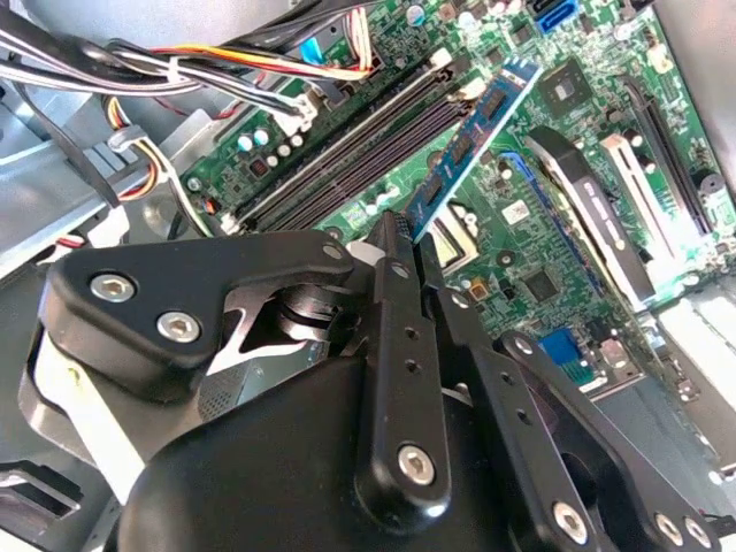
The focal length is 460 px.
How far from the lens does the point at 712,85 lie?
0.702 feet

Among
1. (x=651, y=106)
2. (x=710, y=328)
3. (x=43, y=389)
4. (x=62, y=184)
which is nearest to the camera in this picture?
(x=43, y=389)

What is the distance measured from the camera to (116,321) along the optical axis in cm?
6.9

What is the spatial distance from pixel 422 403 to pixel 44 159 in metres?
0.197

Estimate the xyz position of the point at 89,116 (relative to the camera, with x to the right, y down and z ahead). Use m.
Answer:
(-0.132, -0.074, 0.214)

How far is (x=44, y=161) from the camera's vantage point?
190 millimetres

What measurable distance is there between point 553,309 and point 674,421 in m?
0.090

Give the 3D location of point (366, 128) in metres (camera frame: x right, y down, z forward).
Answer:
(0.000, -0.074, 0.235)

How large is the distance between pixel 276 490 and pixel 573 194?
0.168 m

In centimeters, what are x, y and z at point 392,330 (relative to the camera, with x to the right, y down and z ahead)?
(0.5, 1.2, 9.4)

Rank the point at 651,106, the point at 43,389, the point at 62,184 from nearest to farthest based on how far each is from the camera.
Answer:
the point at 43,389, the point at 62,184, the point at 651,106

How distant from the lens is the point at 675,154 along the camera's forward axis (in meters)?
0.231

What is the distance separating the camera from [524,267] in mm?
281

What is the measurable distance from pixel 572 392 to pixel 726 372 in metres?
0.189

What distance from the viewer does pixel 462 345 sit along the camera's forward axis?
10.6 centimetres

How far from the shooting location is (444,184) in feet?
0.530

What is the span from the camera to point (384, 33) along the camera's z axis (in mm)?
220

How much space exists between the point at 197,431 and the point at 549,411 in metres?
0.080

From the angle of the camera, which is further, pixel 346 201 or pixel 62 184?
pixel 346 201

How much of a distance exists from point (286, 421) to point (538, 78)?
0.220 meters

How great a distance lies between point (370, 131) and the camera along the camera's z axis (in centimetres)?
23.7

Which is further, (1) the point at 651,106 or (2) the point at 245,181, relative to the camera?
(2) the point at 245,181
